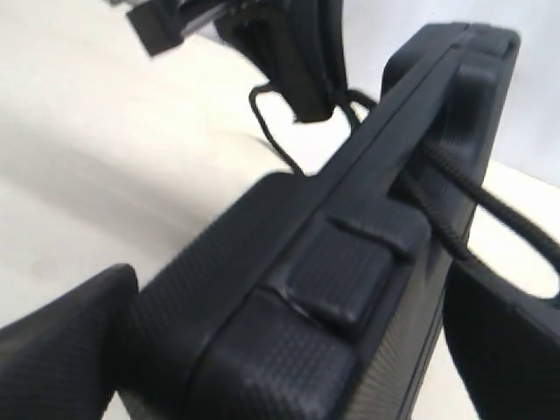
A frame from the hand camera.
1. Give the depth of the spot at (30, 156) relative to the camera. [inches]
15.3 inches
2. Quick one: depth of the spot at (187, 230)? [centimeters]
37.4 centimeters
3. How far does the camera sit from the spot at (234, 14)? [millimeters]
210 millimeters
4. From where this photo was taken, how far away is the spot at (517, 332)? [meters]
0.087 meters
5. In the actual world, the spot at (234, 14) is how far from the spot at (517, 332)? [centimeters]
18.2 centimeters
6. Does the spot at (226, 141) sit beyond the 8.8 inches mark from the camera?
Yes
